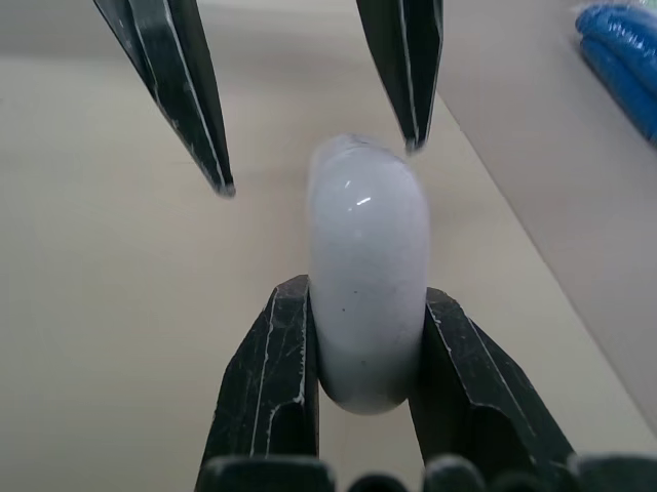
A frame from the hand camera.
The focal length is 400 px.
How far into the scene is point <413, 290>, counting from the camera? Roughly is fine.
About 3 inches from the camera.

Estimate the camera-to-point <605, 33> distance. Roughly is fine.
Around 13 inches.

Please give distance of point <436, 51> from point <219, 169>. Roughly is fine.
Roughly 2 inches.

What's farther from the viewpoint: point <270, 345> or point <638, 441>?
Looks like point <638, 441>.

